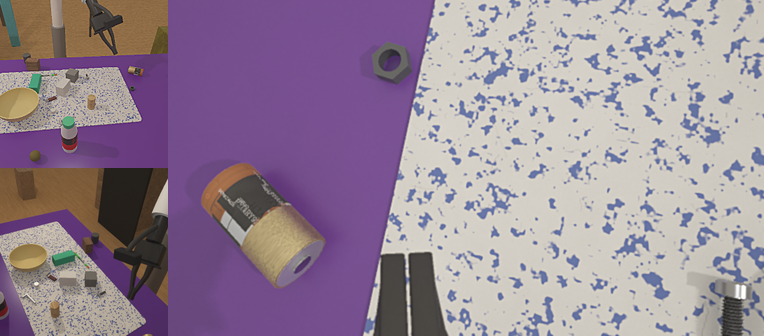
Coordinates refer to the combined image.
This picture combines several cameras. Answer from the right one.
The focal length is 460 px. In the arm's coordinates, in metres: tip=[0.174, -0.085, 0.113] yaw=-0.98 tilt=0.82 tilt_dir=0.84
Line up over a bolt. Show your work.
Bolt: at (732, 305)
Going straight down, the gripper lands at: (465, 253)
Gap right in the picture ≈ 0.108 m
Gap up in the picture ≈ -0.023 m
Picture right, in the arm's axes = (cos(yaw), sin(yaw)) = (cos(-0.98), sin(-0.98)) = (0.557, -0.830)
Picture up, in the arm's axes = (-sin(yaw), cos(yaw)) = (0.830, 0.557)
Move = gap right * picture right + gap up * picture up = 0.108 * (0.557, -0.830) + (-0.023) * (0.830, 0.557) = (0.041, -0.102) m
Target = tip + move = (0.174, -0.085) + (0.041, -0.102) = (0.215, -0.187) m
Distance to move = sqrt(0.041^2 + (-0.102)^2) = 0.110 m
Lined up before the move (within 0.02 m)? 0.110 >= 0.02, so no
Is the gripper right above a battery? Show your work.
Battery: at (262, 224)
Going straight down, the gripper lands at: (465, 253)
Gap right in the picture ≈ -0.095 m
Gap up in the picture ≈ 0.019 m
Picture right, in the arm's axes = (cos(yaw), sin(yaw)) = (cos(-0.98), sin(-0.98)) = (0.557, -0.830)
Picture up, in the arm's axes = (-sin(yaw), cos(yaw)) = (0.830, 0.557)
Move = gap right * picture right + gap up * picture up = -0.095 * (0.557, -0.830) + 0.019 * (0.830, 0.557) = (-0.037, 0.089) m
Target = tip + move = (0.174, -0.085) + (-0.037, 0.089) = (0.137, 0.004) m
Distance to move = sqrt((-0.037)^2 + 0.089^2) = 0.096 m
Lined up (within 0.02 m)? 0.096 >= 0.02, so no
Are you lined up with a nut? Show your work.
Nut: at (384, 56)
Going straight down, the gripper lands at: (465, 253)
Gap right in the picture ≈ -0.037 m
Gap up in the picture ≈ 0.108 m
Picture right, in the arm's axes = (cos(yaw), sin(yaw)) = (cos(-0.98), sin(-0.98)) = (0.557, -0.830)
Picture up, in the arm's axes = (-sin(yaw), cos(yaw)) = (0.830, 0.557)
Move = gap right * picture right + gap up * picture up = -0.037 * (0.557, -0.830) + 0.108 * (0.830, 0.557) = (0.069, 0.091) m
Target = tip + move = (0.174, -0.085) + (0.069, 0.091) = (0.243, 0.006) m
Distance to move = sqrt(0.069^2 + 0.091^2) = 0.114 m
Lined up (within 0.02 m)? 0.114 >= 0.02, so no
